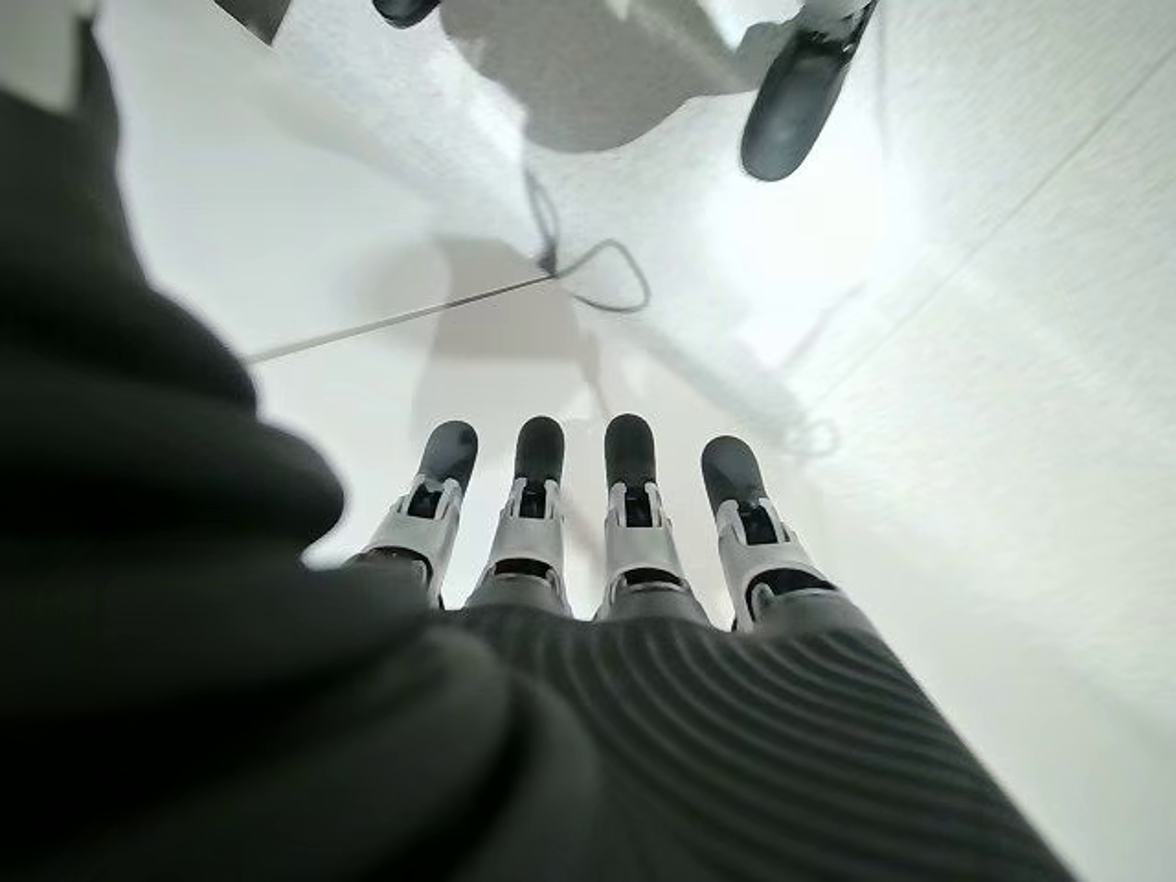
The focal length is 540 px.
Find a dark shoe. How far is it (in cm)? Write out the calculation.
Position in the image: (802, 83)
Edges: (771, 67), (835, 99)
Span in pixels = sqrt((835 - 771)^2 + (99 - 67)^2) = 72 px
Real span: about 5.9 cm
Depth = focal length * real span / span in pixels = 540 * 5.9 / 72 = 44.2 cm
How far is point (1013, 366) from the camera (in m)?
0.507
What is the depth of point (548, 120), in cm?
52.0
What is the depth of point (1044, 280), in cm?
47.6
